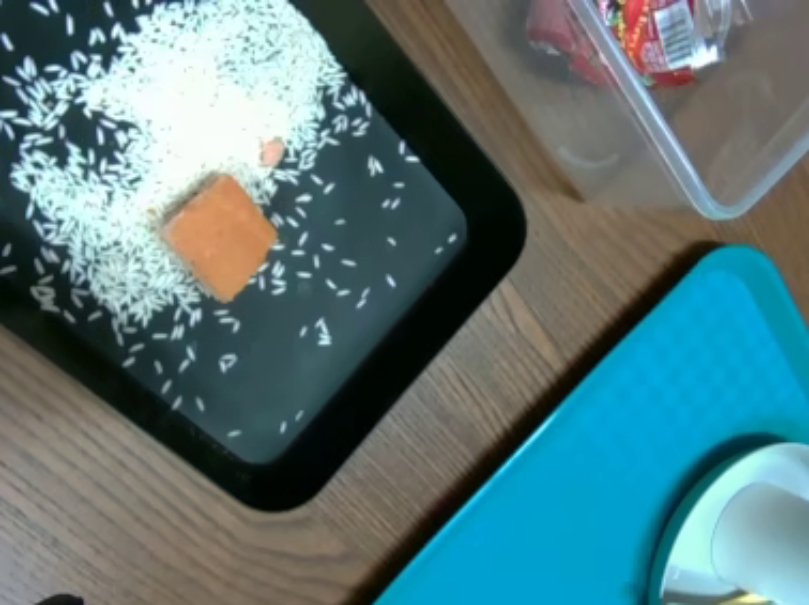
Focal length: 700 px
**How wide must the gripper open to fit around the orange cube near (x=221, y=234)? Roughly is fine.**
About 4 cm, judging by the image.

**Check which of the white plate near (x=788, y=467) and the orange cube near (x=221, y=234) is farther from the camera.**
The white plate is further.

**depth of the black tray near (x=311, y=394)
Roughly is fine.**
It's roughly 34 cm from the lens.

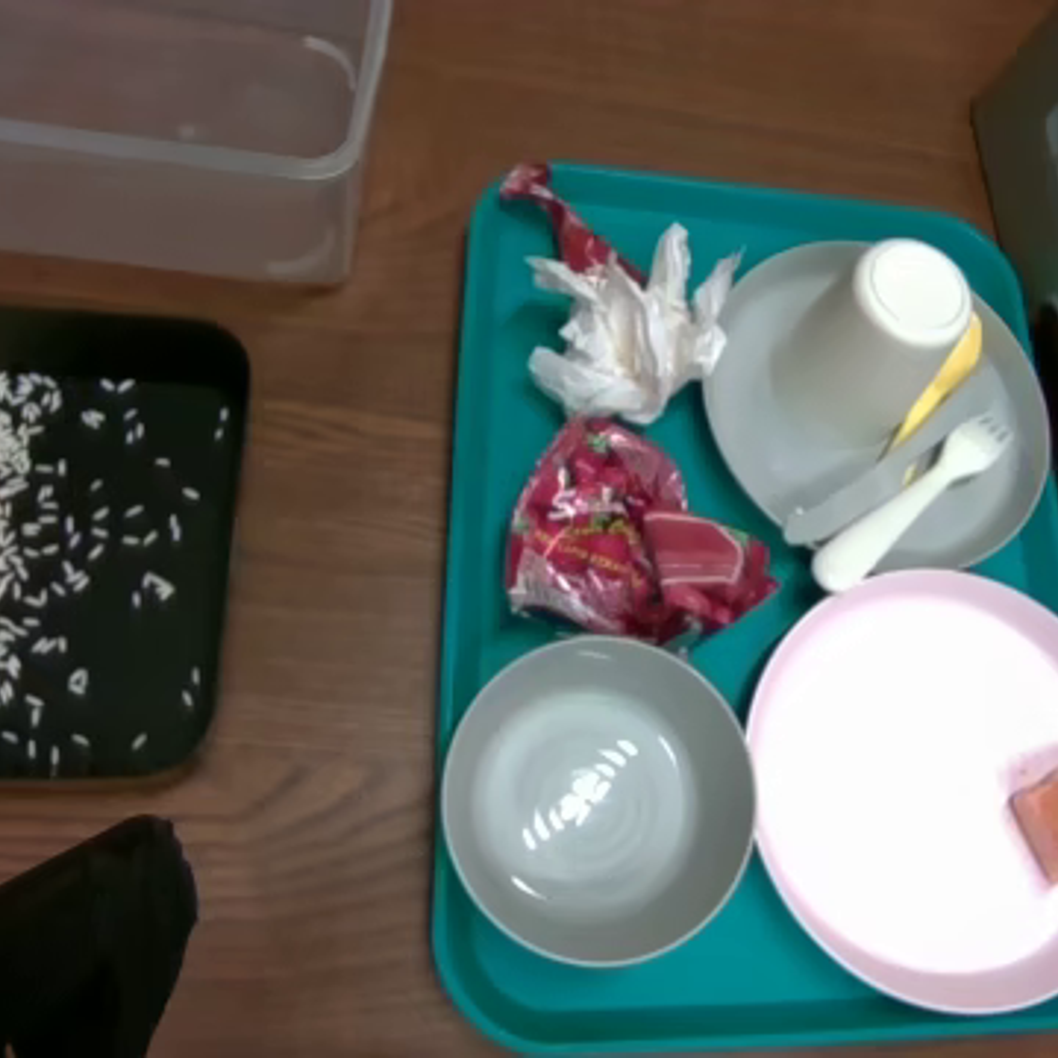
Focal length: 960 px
**How wide must the gripper open to fit around the white bowl near (x=598, y=797)? Roughly is fine.**
About 12 cm, judging by the image.

**depth of the black tray near (x=148, y=648)
Roughly is fine.**
It's roughly 38 cm from the lens.

